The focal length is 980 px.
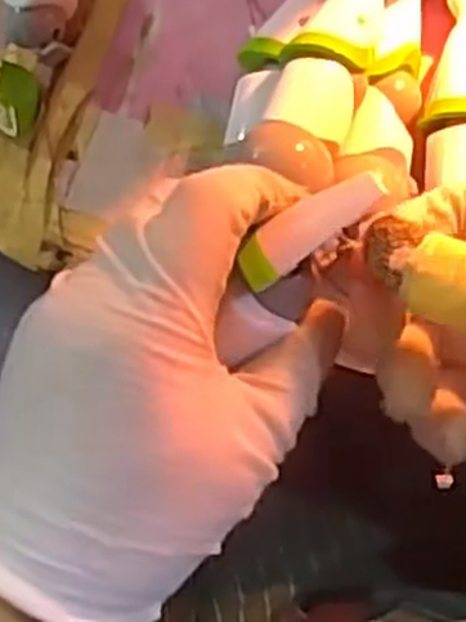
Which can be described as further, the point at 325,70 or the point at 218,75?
the point at 218,75

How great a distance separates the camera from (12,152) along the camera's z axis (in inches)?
16.40

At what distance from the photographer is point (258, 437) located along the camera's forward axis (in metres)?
0.263

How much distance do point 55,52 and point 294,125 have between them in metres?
0.117

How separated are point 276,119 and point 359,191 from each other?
3.67 inches

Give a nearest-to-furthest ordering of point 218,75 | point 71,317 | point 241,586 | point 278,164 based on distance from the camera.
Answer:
point 71,317 → point 278,164 → point 218,75 → point 241,586

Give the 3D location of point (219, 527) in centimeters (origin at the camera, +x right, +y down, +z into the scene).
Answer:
(-0.3, 5.6, 26.0)

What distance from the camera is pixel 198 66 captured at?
412 mm

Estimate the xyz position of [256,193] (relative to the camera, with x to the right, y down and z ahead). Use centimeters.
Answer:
(0.6, -3.1, 25.9)

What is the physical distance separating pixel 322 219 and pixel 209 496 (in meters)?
0.079

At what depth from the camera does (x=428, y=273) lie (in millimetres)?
256

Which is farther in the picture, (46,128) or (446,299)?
(46,128)

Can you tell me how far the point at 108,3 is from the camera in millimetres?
418

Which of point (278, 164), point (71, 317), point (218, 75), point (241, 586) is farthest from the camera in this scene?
point (241, 586)

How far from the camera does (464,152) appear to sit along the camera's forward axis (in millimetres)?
375

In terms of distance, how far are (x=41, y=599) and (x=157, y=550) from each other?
3.0 cm

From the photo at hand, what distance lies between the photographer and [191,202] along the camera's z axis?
9.93 inches

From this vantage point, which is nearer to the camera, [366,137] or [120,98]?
[366,137]

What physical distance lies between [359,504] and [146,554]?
10.25 inches

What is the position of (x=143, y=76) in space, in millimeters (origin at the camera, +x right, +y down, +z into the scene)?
(-38, -99, 413)

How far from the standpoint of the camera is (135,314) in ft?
0.794

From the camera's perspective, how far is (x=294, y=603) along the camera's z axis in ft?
1.514
